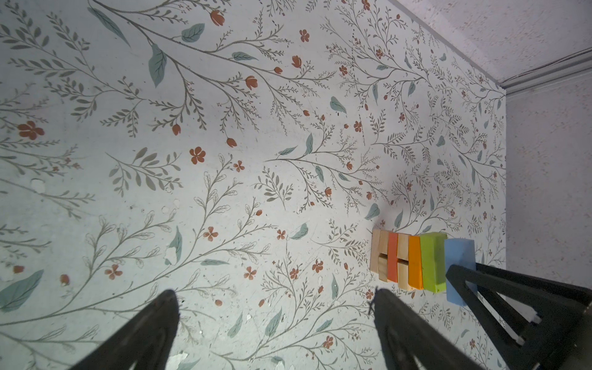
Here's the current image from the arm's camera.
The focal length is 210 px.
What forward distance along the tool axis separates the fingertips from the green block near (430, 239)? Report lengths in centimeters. 12.7 centimeters
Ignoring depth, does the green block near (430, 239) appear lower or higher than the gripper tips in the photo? higher
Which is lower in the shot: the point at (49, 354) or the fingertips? the point at (49, 354)
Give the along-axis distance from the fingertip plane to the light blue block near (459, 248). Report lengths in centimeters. 10.1 centimeters
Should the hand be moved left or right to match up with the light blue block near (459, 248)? right
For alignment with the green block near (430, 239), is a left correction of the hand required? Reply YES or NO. NO
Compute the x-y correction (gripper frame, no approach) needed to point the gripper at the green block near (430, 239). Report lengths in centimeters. right by 18.1 centimeters / down by 7.8 centimeters
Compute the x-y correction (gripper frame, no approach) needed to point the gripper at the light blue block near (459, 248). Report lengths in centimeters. right by 19.0 centimeters / down by 6.6 centimeters
